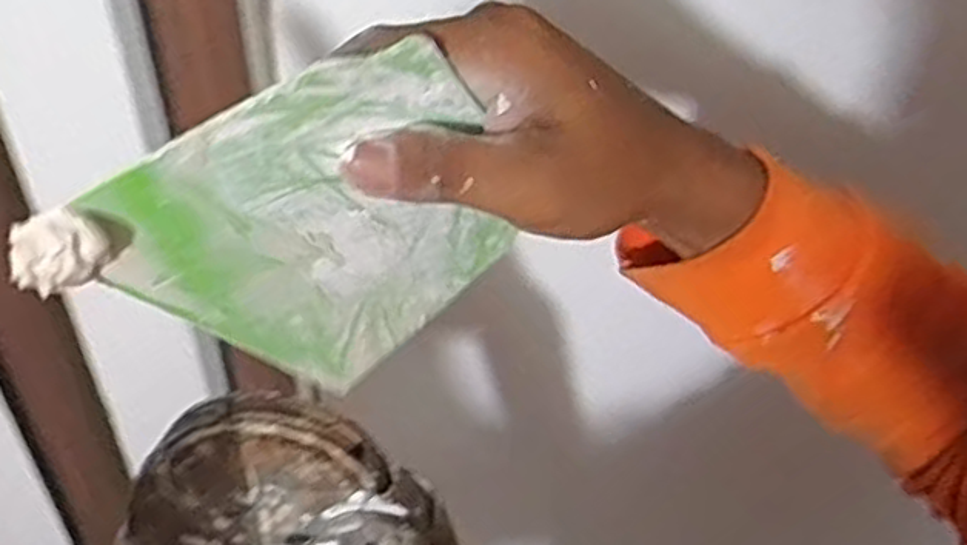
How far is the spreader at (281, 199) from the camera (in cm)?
32.6
